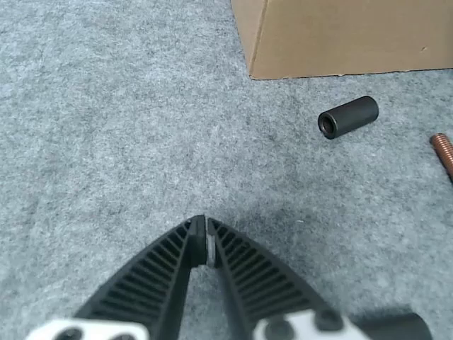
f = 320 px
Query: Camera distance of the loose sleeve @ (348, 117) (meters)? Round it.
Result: about 0.20 meters
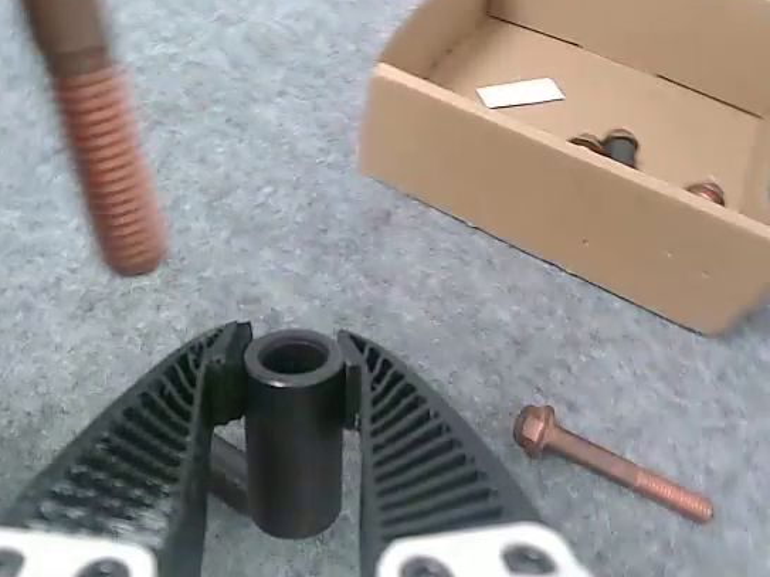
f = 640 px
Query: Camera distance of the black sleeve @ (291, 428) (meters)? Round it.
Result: about 0.12 meters
